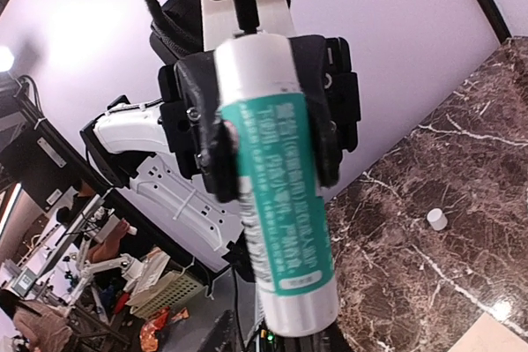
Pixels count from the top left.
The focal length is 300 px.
Prompt: Of the statements the teal-and-white glue stick at <263, 109> is nearer or the small white cap at <437, 220> is nearer, regarding closeness to the lens, which one is an error?
Response: The small white cap is nearer

Prompt: Which way does the small white cap at <437, 220> travel if it's shoved outward, away from the photo's middle, left or right?
Response: Right

Prompt: Moving at the same steady speed straight from the camera, which could the gripper reach last, the teal-and-white glue stick at <263, 109> or the small white cap at <437, 220>?
Response: The small white cap

Prompt: Which piece, left or right, would the teal-and-white glue stick at <263, 109> land in if the picture were sliced top to bottom at a point between the teal-and-white glue stick at <263, 109> and the small white cap at <437, 220>?
Response: Left

Prompt: Reading the photo row by row from the top, which of the small white cap at <437, 220> or the teal-and-white glue stick at <263, 109> would you reach first?
Response: The teal-and-white glue stick

